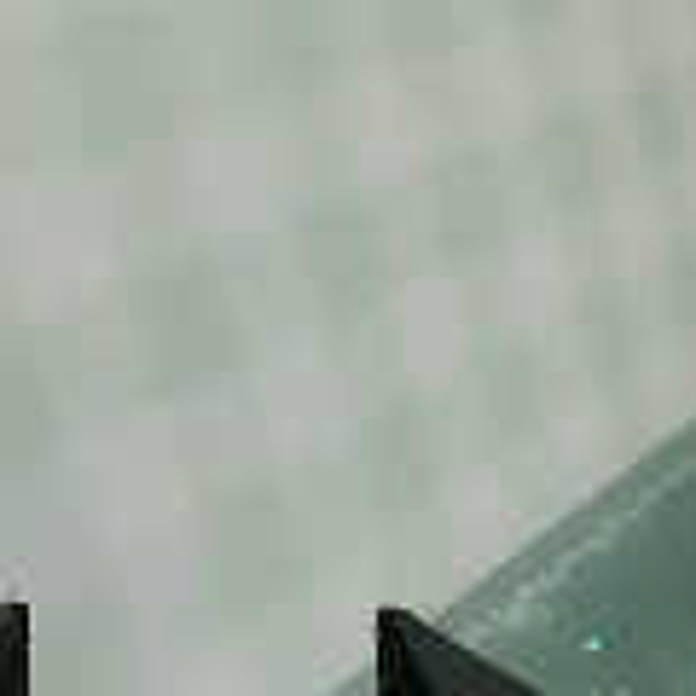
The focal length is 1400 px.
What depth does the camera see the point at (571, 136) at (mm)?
602 millimeters
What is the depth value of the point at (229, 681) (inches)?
17.1 inches
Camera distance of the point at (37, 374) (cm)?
38.9 centimeters
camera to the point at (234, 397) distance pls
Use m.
0.447 meters
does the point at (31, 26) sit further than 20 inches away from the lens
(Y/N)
N
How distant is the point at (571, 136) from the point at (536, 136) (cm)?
2.6 centimeters
